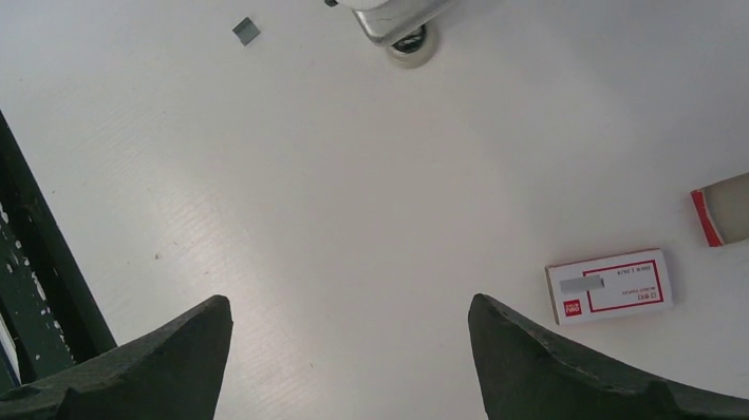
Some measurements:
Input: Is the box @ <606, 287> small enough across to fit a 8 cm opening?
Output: yes
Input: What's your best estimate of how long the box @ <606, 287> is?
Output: 6.9 cm
